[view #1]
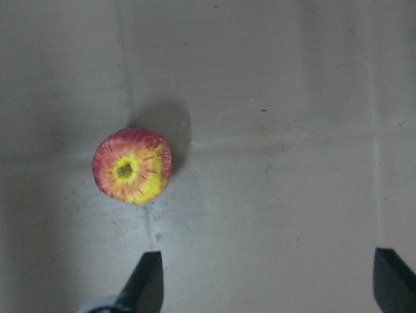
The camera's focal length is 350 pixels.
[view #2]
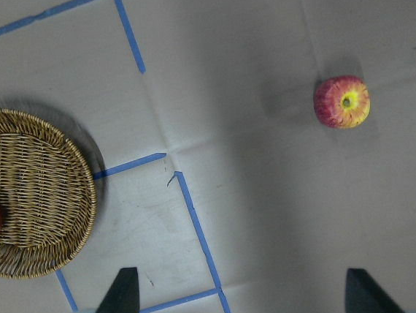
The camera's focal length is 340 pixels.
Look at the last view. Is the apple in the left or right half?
Right.
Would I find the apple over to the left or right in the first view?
Left.
